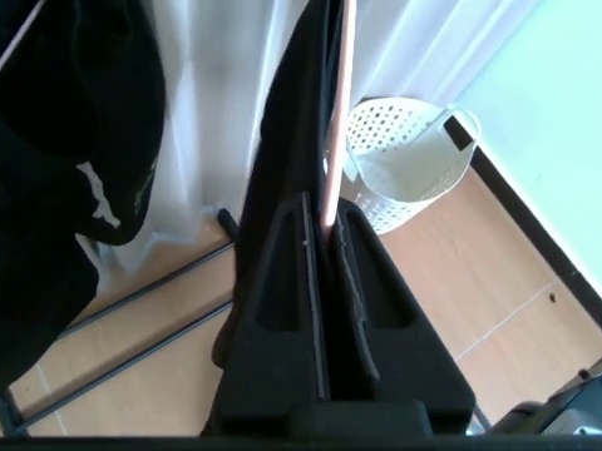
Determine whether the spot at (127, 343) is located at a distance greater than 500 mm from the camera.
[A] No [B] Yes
B
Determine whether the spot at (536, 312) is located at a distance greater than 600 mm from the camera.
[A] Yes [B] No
A
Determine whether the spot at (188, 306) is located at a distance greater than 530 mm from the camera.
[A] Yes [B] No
A
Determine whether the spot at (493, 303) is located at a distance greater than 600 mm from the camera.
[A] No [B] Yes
B
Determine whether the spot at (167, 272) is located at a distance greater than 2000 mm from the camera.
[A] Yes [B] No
B
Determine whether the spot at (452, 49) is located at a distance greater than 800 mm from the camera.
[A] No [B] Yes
B
